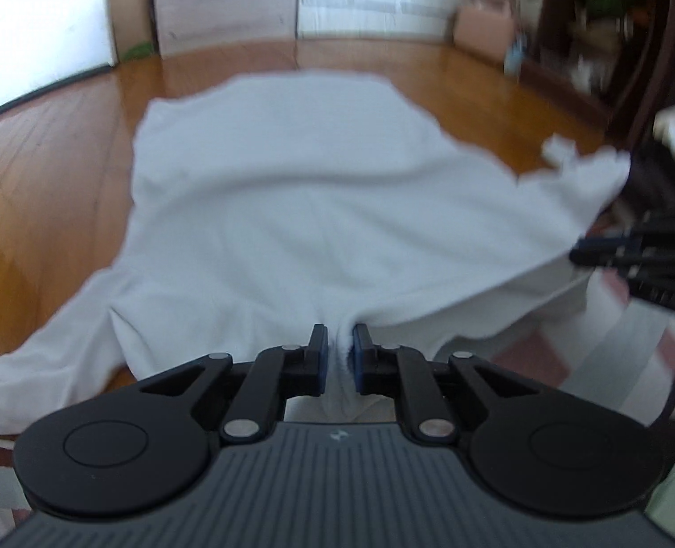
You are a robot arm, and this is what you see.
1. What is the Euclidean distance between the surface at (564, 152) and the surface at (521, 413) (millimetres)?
Best guess: 639 millimetres.
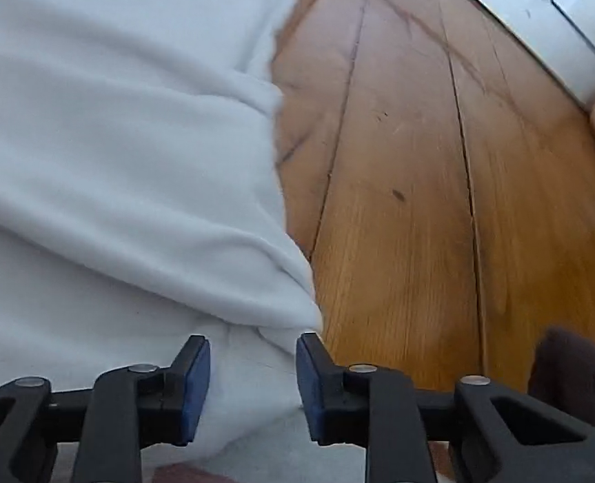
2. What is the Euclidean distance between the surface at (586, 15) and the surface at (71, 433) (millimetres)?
Best guess: 1291 millimetres.
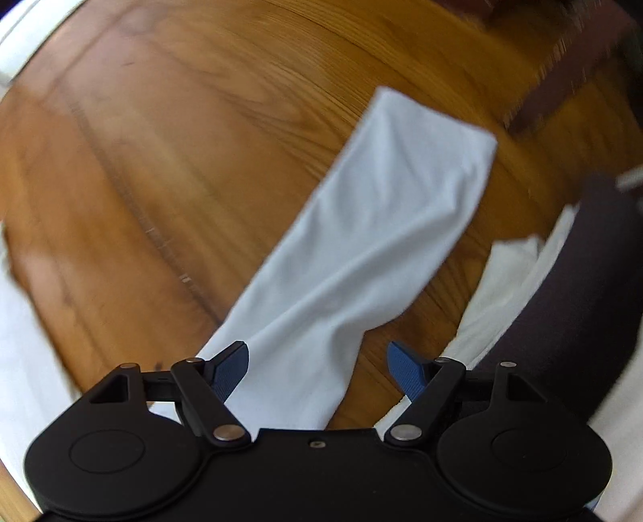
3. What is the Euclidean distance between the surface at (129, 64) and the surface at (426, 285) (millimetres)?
Best guess: 441 millimetres.
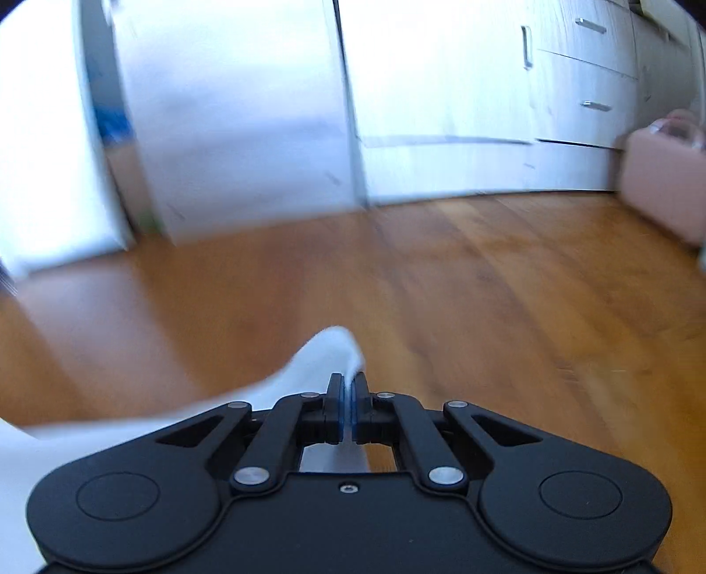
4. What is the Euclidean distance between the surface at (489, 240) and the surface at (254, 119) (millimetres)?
Best guess: 439 millimetres.
